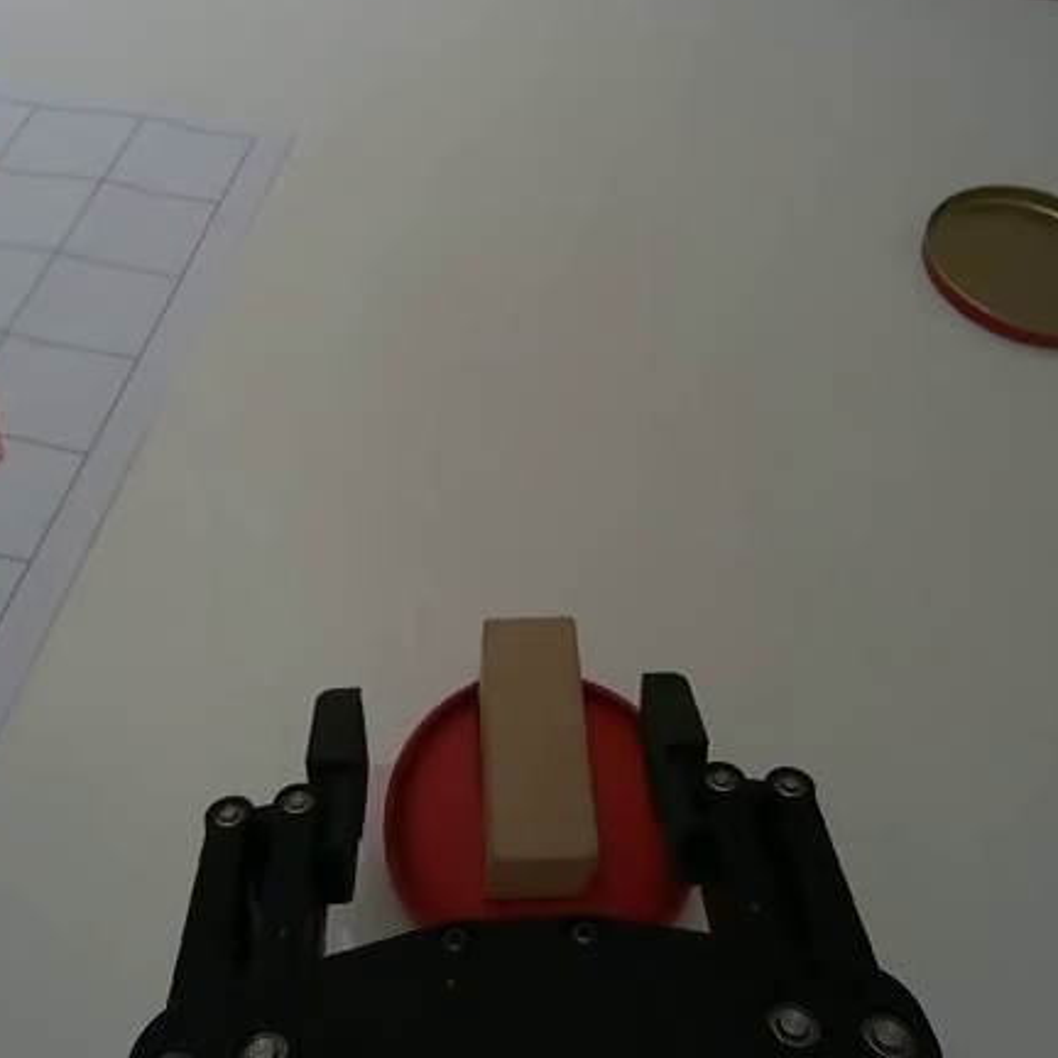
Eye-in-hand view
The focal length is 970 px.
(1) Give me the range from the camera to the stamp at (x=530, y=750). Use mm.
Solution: roughly 174 mm
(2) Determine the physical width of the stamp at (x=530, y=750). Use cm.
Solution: roughly 1.9 cm
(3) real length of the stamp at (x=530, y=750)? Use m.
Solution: roughly 0.048 m
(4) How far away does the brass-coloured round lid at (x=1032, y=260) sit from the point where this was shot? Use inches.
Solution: roughly 11.4 in
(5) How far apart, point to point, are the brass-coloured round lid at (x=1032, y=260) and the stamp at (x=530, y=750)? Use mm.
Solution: roughly 225 mm
